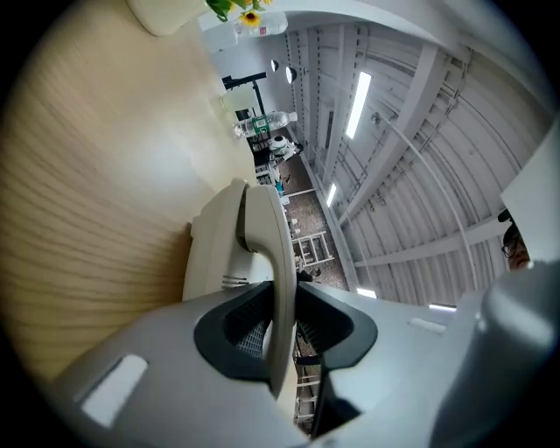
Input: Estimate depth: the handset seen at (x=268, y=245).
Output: approximately 100 mm
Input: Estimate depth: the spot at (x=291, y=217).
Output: approximately 4908 mm
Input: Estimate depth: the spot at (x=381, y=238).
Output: approximately 2874 mm
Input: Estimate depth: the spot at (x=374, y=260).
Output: approximately 2995 mm
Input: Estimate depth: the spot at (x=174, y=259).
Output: approximately 94 mm
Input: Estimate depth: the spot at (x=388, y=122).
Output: approximately 1353 mm
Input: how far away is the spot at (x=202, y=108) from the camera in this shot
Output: approximately 185 mm
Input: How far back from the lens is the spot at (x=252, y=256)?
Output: approximately 122 mm
